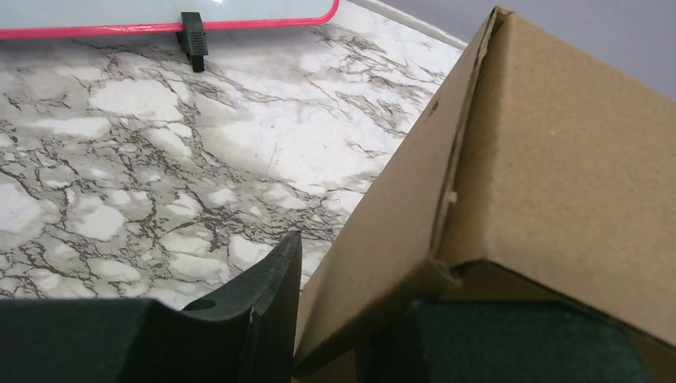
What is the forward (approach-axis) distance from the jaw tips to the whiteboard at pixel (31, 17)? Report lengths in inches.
Approx. 6 in
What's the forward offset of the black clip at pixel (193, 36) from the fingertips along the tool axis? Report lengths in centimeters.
Approx. 17 cm
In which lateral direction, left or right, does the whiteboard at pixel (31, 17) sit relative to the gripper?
Left
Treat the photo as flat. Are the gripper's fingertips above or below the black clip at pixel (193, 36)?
Below
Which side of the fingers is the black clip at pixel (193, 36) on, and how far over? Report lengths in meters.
Left: 0.10 m
